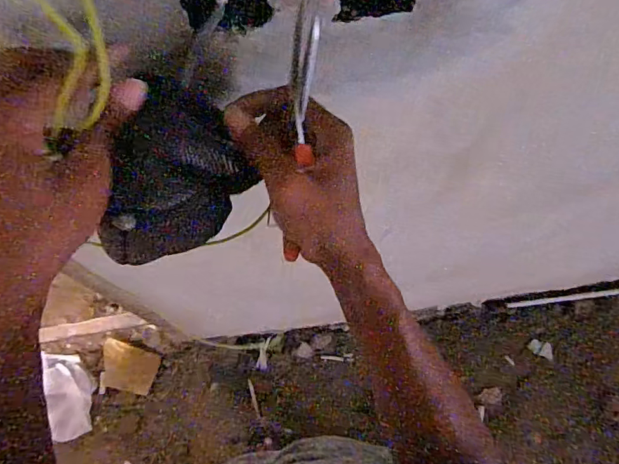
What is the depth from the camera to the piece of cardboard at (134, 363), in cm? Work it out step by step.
Opposite edges: (102, 352), (158, 371)
Real size parallel to the image plane ≈ 19.4 cm
Size in pixels = √((158 − 102)² + (371 − 352)²) = 59 px
Focal length ≈ 450 px
Distance from the camera = focal length × real size ÷ size in pixels = 450 × 19.4 ÷ 59 = 148.0 cm
